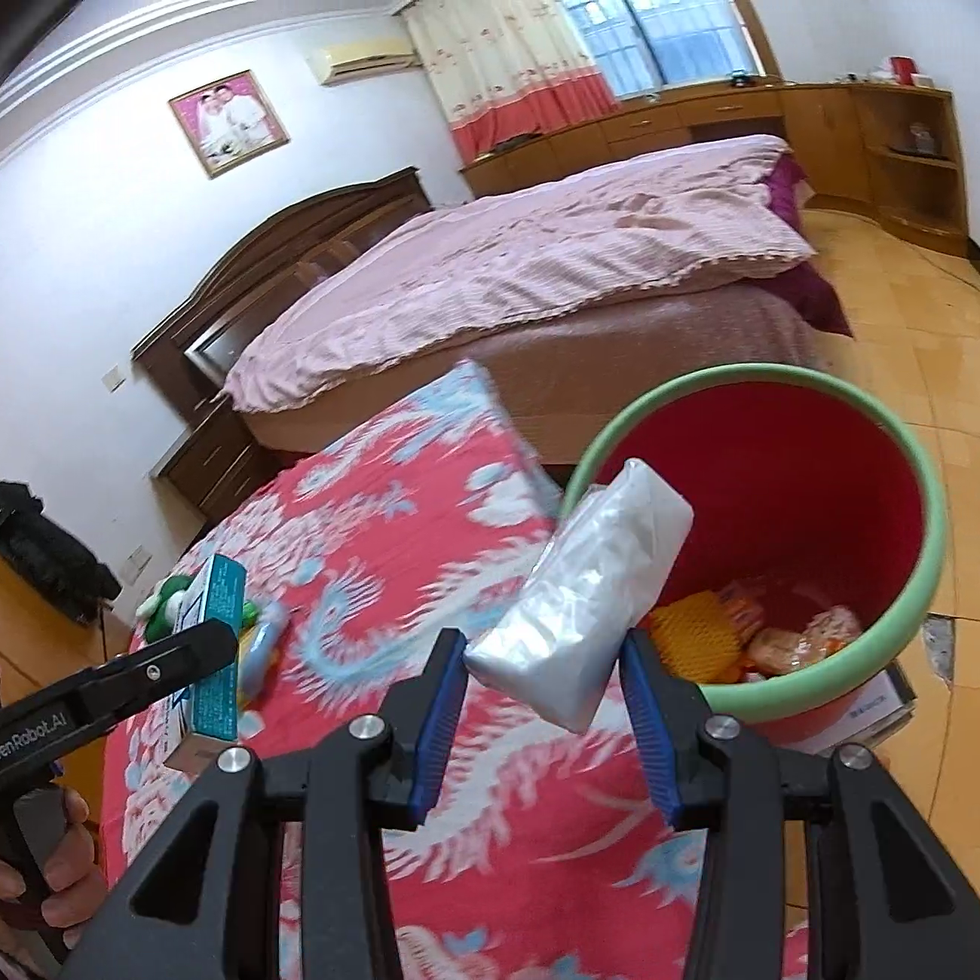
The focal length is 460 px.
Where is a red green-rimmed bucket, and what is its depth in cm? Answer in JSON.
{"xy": [801, 478], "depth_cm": 32.8}
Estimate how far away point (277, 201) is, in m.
1.724
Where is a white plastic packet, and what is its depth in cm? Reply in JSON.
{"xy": [604, 566], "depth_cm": 11.2}
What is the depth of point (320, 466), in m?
0.448
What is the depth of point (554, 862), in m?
0.137
